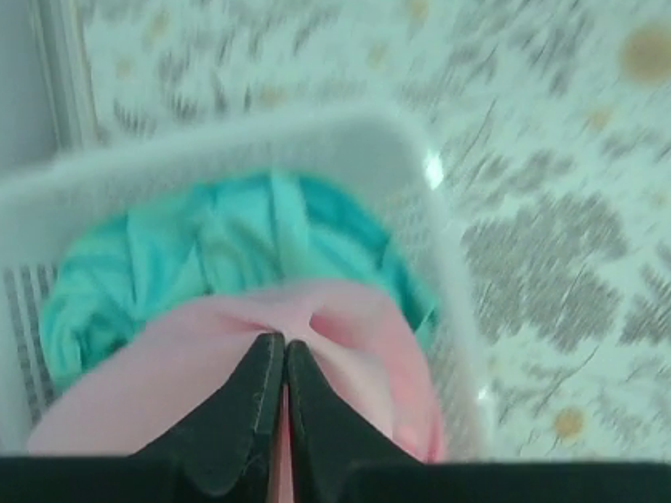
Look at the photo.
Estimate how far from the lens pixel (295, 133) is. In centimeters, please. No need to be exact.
Approximately 33cm.
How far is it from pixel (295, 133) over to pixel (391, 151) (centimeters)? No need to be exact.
Approximately 5cm.
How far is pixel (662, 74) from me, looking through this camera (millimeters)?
Approximately 432mm.
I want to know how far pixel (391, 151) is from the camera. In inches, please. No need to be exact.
Approximately 13in.
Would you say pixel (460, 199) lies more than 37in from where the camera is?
No.
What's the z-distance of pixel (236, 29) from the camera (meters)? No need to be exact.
Approximately 0.44m.
